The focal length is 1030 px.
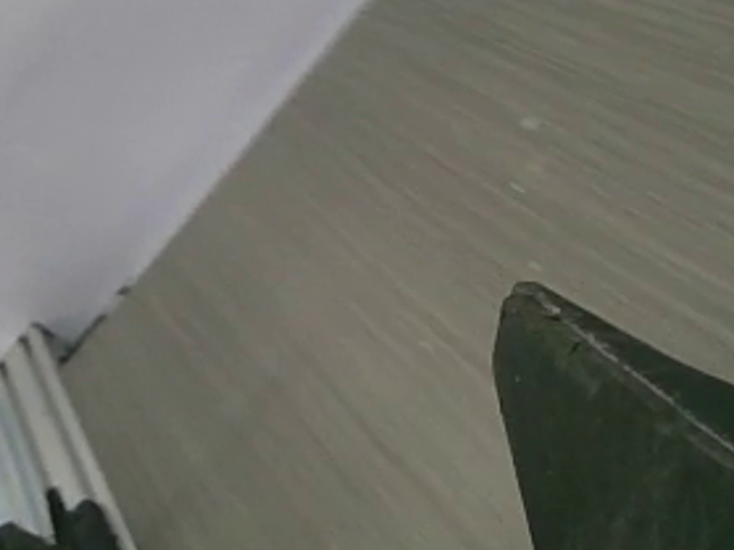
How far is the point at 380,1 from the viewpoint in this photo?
0.756m

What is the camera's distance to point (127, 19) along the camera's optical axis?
2.471 ft

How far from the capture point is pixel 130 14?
29.61 inches

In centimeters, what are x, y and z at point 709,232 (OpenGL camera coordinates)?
(15.7, 2.1, -50.9)

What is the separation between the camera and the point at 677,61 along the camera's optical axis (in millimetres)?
565

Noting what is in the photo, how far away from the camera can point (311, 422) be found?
0.604 meters

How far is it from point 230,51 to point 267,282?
0.224 metres

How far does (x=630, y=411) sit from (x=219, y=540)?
52.7 cm

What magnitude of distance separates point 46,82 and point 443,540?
1.474ft

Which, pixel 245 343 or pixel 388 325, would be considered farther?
pixel 245 343

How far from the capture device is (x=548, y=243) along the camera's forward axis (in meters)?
0.561

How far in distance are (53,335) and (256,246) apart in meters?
0.245

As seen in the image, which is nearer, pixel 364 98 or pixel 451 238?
pixel 451 238

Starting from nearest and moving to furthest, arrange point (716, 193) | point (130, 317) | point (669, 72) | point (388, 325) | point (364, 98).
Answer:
point (716, 193) → point (669, 72) → point (388, 325) → point (364, 98) → point (130, 317)

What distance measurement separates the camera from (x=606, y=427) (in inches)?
4.45

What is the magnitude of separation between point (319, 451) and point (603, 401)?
1.598 feet

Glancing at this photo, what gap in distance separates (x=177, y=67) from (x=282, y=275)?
218mm

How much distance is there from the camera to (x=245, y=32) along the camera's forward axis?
80.5 centimetres

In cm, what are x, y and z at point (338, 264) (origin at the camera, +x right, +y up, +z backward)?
(-1.9, 0.7, -65.1)

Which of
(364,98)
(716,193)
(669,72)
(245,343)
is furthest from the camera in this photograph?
(364,98)

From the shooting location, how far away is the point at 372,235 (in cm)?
64.6

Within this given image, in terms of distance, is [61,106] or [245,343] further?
[61,106]

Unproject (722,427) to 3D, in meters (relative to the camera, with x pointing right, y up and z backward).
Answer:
(0.030, -0.013, -0.097)
